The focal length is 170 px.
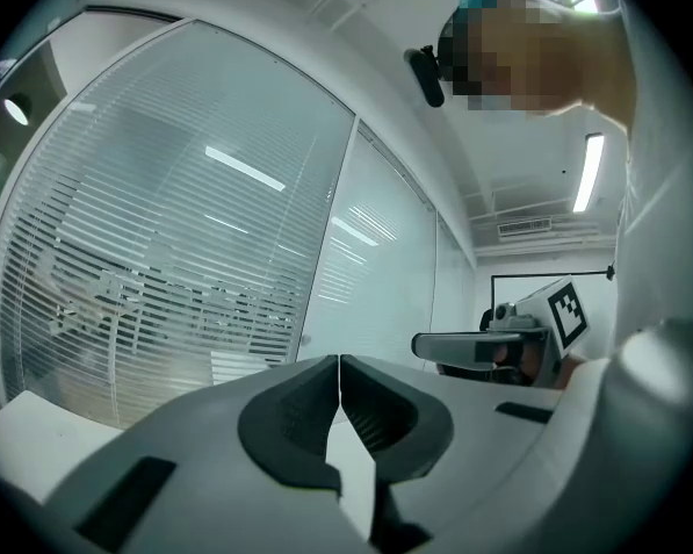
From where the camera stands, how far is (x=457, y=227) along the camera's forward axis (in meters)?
2.038

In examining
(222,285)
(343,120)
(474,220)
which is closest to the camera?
(222,285)

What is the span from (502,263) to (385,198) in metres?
3.328

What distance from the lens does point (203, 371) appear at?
1.164ft

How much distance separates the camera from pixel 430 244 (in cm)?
134.1

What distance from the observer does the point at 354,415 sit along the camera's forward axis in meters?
0.093

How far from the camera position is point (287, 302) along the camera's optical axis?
0.540m

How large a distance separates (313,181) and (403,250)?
2.174ft

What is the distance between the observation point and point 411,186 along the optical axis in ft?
3.943

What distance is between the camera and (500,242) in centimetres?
267.9

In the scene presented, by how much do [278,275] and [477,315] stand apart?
3466 millimetres

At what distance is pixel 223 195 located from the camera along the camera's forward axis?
41.1 cm

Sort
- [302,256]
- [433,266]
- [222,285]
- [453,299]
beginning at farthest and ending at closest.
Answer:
[453,299] > [433,266] > [302,256] > [222,285]

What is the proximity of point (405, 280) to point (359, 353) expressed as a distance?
52.7 centimetres

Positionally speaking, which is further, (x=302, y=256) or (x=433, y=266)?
(x=433, y=266)

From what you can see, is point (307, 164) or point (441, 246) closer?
point (307, 164)

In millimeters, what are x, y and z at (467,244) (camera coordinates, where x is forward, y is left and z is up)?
(2412, -1879, 498)

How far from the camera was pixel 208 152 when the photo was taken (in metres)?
0.367

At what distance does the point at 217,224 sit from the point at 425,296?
1.277 meters

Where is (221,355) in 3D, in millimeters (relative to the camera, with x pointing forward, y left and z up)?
(392, 340, -219)

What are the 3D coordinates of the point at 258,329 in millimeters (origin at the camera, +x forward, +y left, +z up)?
(472, 259, -156)

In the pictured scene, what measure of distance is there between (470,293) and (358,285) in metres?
2.569

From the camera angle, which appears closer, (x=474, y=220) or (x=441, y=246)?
(x=441, y=246)
